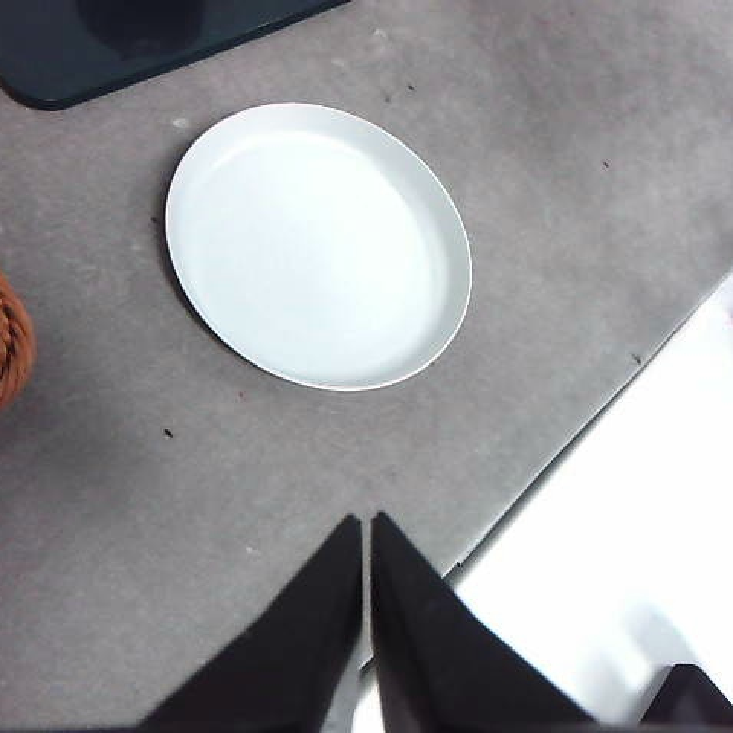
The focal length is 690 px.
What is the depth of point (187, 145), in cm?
41.7
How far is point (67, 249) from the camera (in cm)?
36.9
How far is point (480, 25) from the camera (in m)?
0.551
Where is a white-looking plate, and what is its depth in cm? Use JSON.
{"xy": [319, 252], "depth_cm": 42.2}
